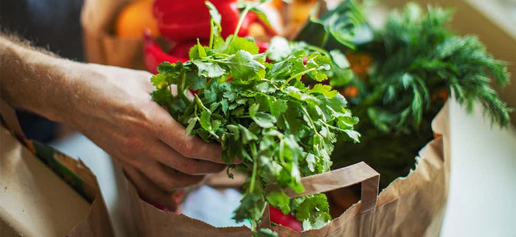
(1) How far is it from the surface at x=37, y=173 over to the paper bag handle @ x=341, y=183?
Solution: Roughly 34.7 centimetres.
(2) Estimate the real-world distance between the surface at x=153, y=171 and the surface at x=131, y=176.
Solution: Roughly 3.9 centimetres.
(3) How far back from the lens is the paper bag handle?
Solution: Roughly 60.4 centimetres.
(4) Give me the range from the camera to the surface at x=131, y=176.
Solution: Roughly 72.6 centimetres.
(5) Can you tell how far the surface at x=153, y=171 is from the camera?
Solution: Roughly 70.1 centimetres.
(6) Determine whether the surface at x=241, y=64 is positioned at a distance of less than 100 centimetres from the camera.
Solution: Yes.
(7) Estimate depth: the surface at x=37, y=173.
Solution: Roughly 73.1 centimetres.
